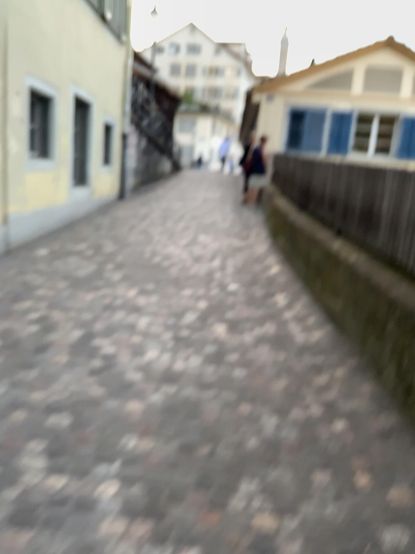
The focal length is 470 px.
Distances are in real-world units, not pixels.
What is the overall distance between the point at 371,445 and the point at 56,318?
2.32m

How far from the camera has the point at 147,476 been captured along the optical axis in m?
1.96

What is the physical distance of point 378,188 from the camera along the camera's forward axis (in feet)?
10.8

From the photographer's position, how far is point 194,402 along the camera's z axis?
101 inches

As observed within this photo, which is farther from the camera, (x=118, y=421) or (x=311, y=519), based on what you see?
(x=118, y=421)

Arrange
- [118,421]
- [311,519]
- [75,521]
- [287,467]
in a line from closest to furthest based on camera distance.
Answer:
[75,521], [311,519], [287,467], [118,421]

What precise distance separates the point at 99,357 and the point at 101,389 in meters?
0.40

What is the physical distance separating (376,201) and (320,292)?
1.15 meters

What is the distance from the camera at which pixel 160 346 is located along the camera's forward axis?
3.23m

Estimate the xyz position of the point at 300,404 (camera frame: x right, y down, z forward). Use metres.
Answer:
(0.53, 0.76, 2.65)

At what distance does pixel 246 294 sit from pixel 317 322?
90 centimetres

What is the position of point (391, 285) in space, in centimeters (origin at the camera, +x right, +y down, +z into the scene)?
(112, 9, 283)

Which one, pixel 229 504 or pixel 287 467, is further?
pixel 287 467

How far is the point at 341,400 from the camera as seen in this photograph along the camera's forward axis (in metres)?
2.69

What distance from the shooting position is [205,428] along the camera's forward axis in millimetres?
2346

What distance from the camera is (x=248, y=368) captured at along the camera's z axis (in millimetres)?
3047

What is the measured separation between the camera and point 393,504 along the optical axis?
76.1 inches

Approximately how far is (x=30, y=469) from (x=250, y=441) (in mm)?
1007

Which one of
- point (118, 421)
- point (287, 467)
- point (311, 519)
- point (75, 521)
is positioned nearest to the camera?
point (75, 521)

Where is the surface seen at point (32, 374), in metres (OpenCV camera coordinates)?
(-0.99, 0.59, 2.66)

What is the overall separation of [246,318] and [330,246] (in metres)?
0.91

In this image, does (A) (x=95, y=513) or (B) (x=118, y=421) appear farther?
(B) (x=118, y=421)

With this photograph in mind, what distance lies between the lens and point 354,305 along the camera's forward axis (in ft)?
10.9
